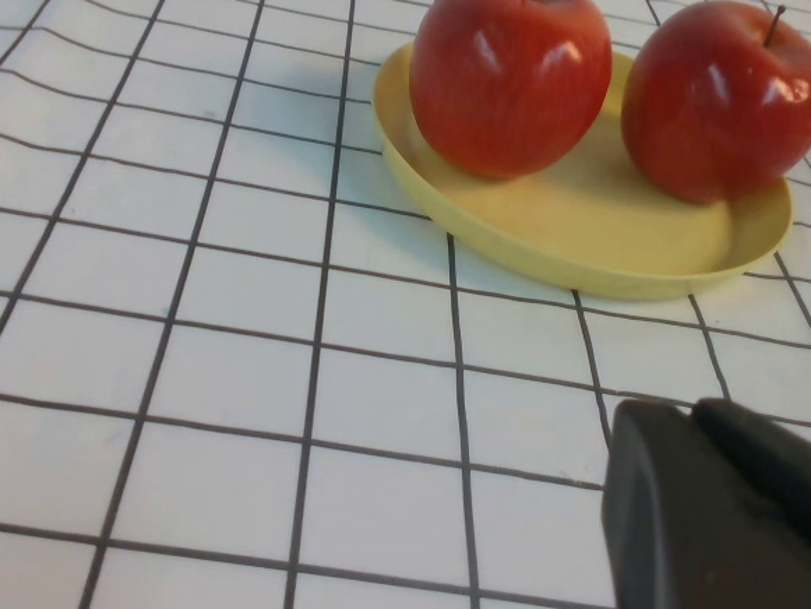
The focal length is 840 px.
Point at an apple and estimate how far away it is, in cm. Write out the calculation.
Location: (511, 57)
Edge pixels: (424, 15), (588, 127)
Span in the image = √((588 - 424)² + (127 - 15)²) = 199 px
Physical span ≈ 7.8 cm
Depth = focal length × physical span / span in the image = 840 × 7.8 / 199 = 32.9 cm
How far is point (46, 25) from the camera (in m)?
0.39
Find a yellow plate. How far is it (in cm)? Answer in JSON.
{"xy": [585, 225], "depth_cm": 35.2}
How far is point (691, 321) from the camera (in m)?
0.32
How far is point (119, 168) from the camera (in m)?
0.33
